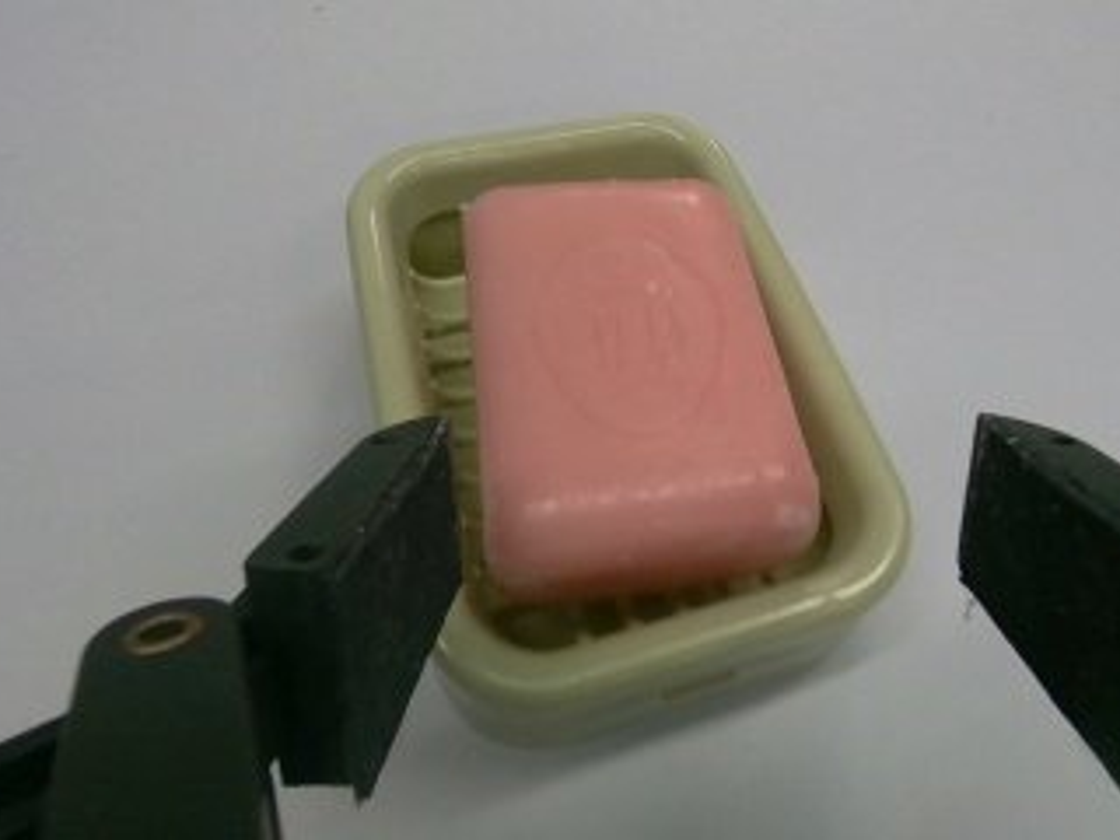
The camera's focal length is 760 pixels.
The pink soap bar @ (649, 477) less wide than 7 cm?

yes

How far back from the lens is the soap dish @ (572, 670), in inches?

The soap dish @ (572, 670) sits about 4.5 in away.

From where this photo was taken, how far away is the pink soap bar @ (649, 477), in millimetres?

The camera is 117 mm from the pink soap bar @ (649, 477).

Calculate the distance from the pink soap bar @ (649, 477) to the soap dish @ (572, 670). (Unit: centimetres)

Somewhere around 3.1 cm.

